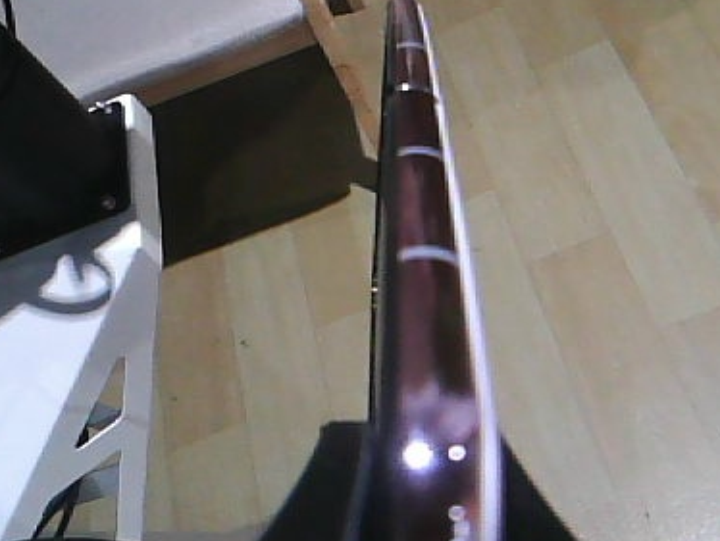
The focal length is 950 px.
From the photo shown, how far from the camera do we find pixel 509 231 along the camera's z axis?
1343 mm

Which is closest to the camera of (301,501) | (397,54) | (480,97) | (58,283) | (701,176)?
(301,501)

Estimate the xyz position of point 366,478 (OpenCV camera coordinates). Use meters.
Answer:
(0.001, 0.021, 0.098)

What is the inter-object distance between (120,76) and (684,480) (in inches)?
31.83

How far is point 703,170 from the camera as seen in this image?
128.0 centimetres

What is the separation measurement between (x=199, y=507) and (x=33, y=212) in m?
0.858

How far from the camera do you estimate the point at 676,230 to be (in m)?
1.250

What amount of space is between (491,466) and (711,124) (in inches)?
52.65

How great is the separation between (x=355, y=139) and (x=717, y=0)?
59.0cm

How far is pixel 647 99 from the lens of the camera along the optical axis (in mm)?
1371

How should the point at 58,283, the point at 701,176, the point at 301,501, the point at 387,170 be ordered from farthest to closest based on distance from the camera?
the point at 701,176
the point at 58,283
the point at 387,170
the point at 301,501

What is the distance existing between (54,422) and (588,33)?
1.203 m

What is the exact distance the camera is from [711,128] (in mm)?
1308

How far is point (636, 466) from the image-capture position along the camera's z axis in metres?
1.116

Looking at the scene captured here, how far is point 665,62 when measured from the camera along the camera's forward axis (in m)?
1.390

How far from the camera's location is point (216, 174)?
158.8cm

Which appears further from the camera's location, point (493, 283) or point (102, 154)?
point (493, 283)

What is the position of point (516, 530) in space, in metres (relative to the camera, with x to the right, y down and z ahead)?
(0.015, 0.024, 0.088)

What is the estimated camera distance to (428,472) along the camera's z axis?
0.084 meters

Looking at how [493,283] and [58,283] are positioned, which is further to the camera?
[493,283]

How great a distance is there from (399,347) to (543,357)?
45.33 inches

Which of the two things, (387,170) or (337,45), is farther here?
(337,45)

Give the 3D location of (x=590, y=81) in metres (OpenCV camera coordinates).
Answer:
(0.348, -0.285, 1.423)
